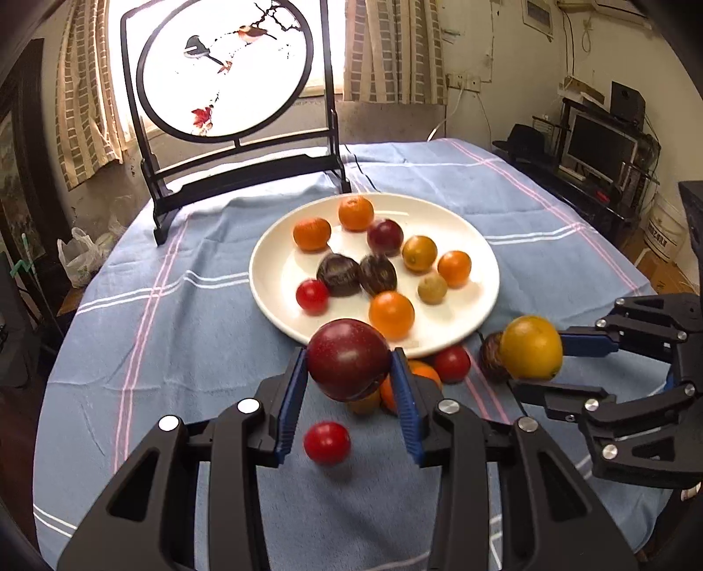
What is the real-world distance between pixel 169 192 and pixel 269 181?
8.50 inches

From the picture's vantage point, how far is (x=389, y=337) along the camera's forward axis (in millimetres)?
210

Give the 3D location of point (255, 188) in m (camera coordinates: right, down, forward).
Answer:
(-0.182, -0.200, 0.490)

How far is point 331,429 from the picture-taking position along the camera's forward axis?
0.502ft

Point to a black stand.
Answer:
(224, 66)

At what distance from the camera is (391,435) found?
168 mm

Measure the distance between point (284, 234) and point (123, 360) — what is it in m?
0.244

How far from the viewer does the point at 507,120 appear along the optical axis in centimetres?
104.6

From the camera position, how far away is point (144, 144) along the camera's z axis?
0.318m

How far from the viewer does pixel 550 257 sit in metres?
0.302

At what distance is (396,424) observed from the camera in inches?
6.85

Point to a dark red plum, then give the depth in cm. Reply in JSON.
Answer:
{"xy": [347, 358], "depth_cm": 10.4}

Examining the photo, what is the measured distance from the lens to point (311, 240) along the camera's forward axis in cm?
29.7

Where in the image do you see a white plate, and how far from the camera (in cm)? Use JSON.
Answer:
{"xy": [462, 233], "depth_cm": 30.3}

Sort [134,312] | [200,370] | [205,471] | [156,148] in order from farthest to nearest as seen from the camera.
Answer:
[156,148]
[134,312]
[200,370]
[205,471]

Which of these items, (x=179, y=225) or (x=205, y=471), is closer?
(x=205, y=471)

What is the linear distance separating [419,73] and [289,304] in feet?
3.412

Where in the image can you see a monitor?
(602, 145)

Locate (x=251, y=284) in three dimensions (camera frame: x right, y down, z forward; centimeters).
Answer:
(-8.8, -0.4, 23.7)

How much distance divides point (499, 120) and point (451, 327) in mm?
1426

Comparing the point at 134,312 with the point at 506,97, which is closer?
the point at 134,312
